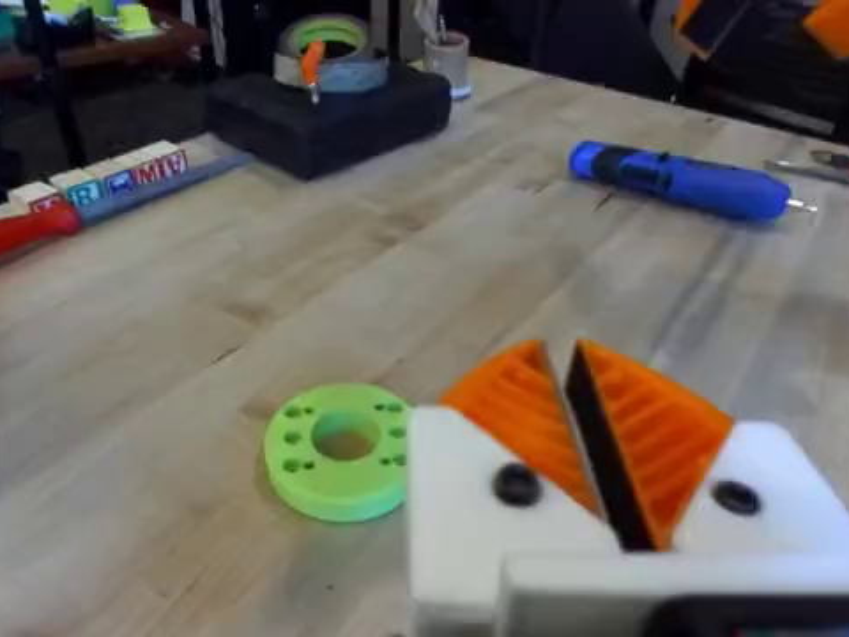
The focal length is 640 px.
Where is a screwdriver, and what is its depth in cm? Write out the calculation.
Pixel: (681, 181)
Opposite edges: (568, 160), (788, 203)
Apparent size = √((788 - 568)² + (203 - 160)²) = 224 px
Physical size ≈ 20.6 cm
Distance = focal length × physical size / apparent size = 640 × 20.6 / 224 = 58.9 cm
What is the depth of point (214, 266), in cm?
51.8
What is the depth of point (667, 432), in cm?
12.8
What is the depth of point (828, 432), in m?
0.40
